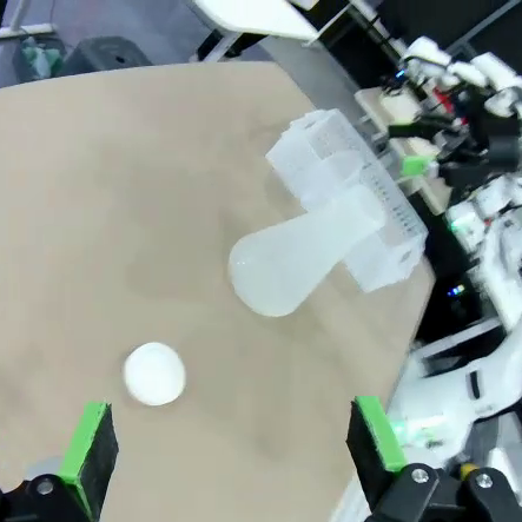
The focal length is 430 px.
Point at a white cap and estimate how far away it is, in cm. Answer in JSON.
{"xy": [154, 370], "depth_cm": 35.4}
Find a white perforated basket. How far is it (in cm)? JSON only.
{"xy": [309, 164], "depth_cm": 59.5}
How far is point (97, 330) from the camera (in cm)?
34.2
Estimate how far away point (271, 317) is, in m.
0.487
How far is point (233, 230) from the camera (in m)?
0.512
